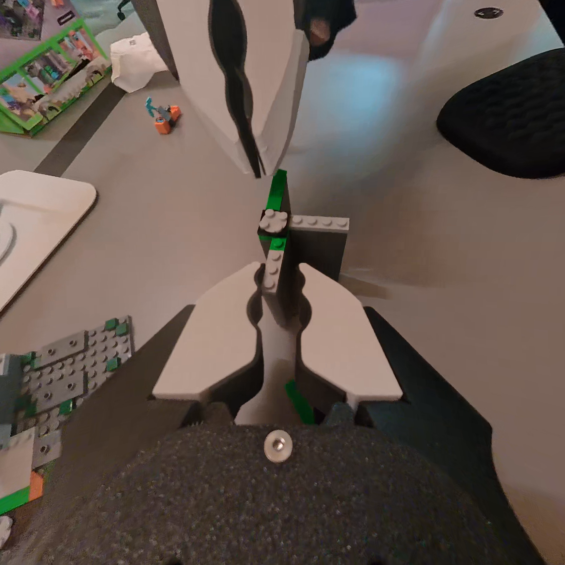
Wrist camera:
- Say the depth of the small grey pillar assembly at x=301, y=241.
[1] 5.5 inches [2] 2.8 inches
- 1
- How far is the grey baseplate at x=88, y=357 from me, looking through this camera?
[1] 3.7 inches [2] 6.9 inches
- 2
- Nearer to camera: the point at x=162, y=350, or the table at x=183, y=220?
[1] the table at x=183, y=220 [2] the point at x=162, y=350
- 2
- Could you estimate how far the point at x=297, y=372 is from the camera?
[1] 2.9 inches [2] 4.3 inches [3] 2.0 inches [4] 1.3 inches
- 1
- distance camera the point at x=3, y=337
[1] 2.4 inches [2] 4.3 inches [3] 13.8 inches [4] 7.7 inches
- 4
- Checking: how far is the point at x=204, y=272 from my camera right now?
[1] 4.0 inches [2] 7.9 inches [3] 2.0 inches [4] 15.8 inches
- 2
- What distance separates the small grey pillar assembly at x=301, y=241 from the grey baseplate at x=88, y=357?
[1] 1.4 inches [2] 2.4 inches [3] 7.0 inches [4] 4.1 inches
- 3
